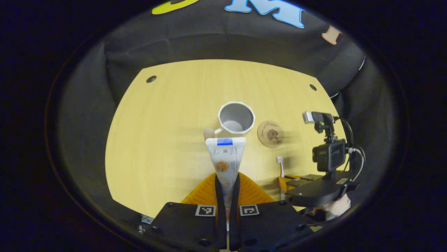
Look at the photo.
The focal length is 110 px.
### Would you say the toothpaste tube at pixel column 225, row 157 or the light wooden desktop at pixel column 167, row 140 is farther from the camera? Format: JSON
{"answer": "light wooden desktop"}

### What's the difference between how far the white cup at pixel column 236, row 117 is and how far the point at column 211, row 180 is from the camera (millimetres)? A rough figure will do. Format: JSON
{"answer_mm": 182}

### Depth reading at the point at column 194, row 169 (millimetres)? A rough figure will do. Format: JSON
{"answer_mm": 278}

### Could you estimate how far the point at column 137, row 97 is from the camera (millimetres)? A rough figure will do. Format: JSON
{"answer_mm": 382}

### When you look at this photo, can you tell me which of the two, the point at column 273, row 194 or the point at column 274, row 129, is positioned farther away from the camera that took it? Format: JSON
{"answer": "point at column 274, row 129"}

